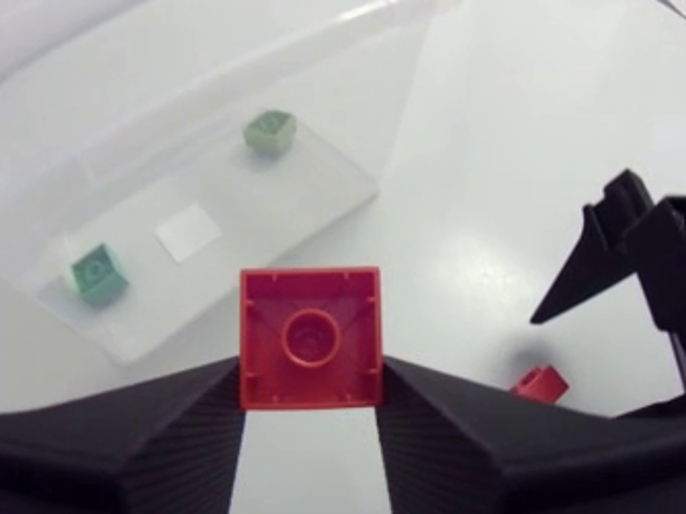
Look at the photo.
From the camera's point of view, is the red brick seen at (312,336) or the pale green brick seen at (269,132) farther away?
pale green brick
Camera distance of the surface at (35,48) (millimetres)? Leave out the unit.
224
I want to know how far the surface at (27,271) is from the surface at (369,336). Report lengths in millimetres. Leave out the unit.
135
